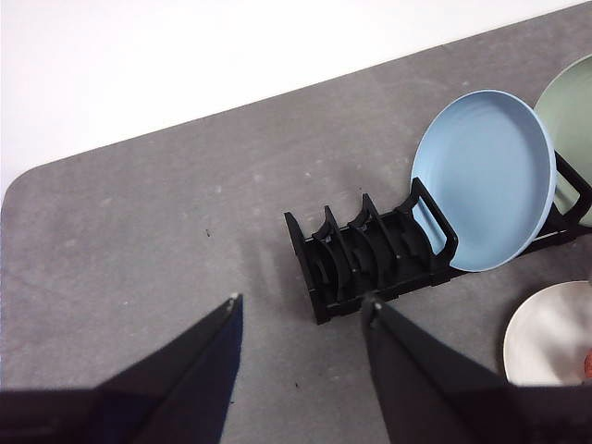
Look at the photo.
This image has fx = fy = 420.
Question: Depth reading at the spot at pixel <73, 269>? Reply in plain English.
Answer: The depth is 61.5 cm.

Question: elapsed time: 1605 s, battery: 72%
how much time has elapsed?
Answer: 1605 s have elapsed.

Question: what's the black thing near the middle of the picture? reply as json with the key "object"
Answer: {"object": "dish rack"}

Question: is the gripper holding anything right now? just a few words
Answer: nothing, it's empty

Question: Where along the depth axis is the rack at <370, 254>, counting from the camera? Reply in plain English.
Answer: It's 53.4 cm away.

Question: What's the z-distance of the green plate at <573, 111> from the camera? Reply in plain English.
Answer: Roughly 52.9 cm.

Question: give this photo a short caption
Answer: dish rack and plates on a grey table

